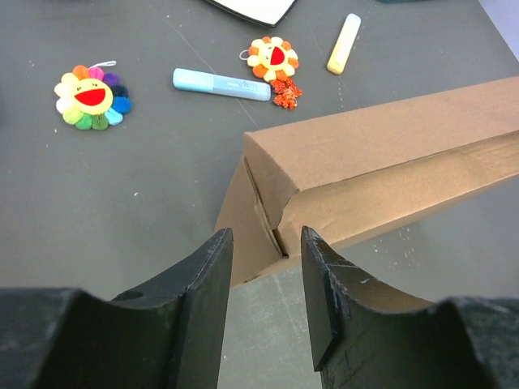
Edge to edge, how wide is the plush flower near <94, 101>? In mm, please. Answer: 70 millimeters
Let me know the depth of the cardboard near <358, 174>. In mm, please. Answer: 148 millimeters
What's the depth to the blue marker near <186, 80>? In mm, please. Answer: 367 millimeters
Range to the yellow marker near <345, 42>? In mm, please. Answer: 460 millimeters
